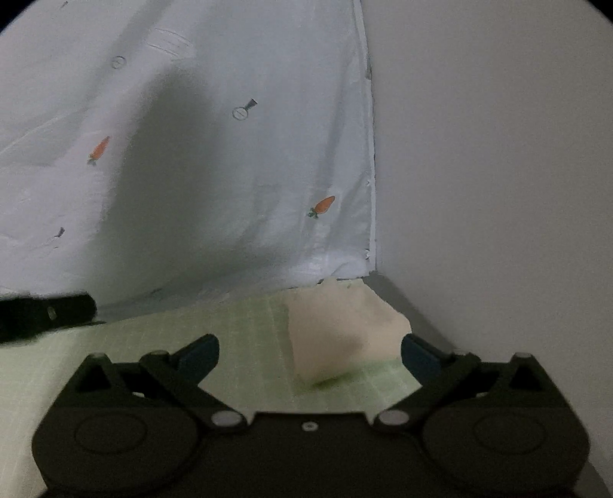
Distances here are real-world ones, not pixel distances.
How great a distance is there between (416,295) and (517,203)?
266mm

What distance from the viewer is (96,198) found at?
399mm

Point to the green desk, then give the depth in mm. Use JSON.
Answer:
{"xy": [237, 337], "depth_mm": 477}

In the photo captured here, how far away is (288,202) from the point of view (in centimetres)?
51.7

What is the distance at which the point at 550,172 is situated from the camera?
0.201 meters

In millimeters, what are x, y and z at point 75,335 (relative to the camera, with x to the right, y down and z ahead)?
(-552, 165, 470)

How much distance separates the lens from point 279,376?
394 millimetres

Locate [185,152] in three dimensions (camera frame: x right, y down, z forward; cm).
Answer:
(-21.8, -18.9, 42.0)

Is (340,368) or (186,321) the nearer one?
(340,368)

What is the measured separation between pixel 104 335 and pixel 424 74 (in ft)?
2.496

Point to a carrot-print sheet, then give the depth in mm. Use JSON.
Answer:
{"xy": [229, 172], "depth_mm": 461}

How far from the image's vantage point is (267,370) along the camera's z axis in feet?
1.334

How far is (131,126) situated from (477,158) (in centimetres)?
52.2

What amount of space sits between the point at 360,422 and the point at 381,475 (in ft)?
0.051

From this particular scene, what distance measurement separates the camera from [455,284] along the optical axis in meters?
0.378

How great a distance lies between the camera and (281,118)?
440mm

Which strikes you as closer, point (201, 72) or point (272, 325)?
point (201, 72)

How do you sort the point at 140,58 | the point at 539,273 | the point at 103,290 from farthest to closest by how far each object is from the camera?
the point at 103,290 → the point at 140,58 → the point at 539,273

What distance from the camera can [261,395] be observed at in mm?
363

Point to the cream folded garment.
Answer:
(345,330)
